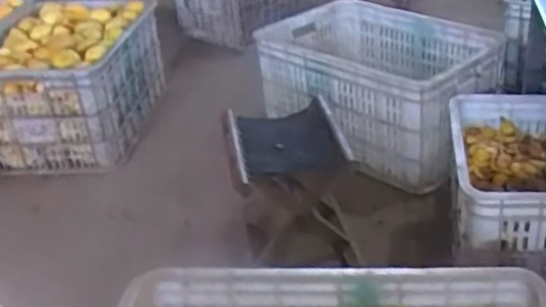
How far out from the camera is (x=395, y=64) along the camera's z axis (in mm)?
1749

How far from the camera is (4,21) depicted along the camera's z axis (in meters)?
1.850

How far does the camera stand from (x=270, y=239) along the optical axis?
1346mm

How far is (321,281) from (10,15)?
1343 mm

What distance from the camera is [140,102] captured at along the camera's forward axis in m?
1.804

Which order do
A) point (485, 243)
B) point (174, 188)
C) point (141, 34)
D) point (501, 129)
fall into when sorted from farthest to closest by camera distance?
point (141, 34) → point (174, 188) → point (501, 129) → point (485, 243)

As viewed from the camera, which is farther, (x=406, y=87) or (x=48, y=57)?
(x=48, y=57)

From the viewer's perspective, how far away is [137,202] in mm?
1601

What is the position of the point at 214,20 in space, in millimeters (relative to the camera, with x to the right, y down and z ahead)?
(-181, -428, 2149)

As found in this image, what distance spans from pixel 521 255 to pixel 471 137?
272mm

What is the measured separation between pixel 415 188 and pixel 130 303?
0.770 meters

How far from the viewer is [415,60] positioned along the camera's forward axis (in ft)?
5.588

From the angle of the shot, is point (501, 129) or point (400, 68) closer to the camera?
point (501, 129)

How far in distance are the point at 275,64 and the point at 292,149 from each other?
46.0 centimetres

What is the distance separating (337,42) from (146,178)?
636 millimetres

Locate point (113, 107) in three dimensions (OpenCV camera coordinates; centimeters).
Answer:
(-37.1, -11.1, 164.5)

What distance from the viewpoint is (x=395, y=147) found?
1.476 meters

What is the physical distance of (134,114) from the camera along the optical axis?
1.775m

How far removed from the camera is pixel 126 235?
158.2 cm

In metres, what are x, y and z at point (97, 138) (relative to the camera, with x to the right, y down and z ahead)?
(-0.399, -0.036, 1.615)

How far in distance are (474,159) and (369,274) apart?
40.1cm

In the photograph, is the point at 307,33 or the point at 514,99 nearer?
the point at 514,99

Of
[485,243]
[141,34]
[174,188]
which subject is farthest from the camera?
[141,34]
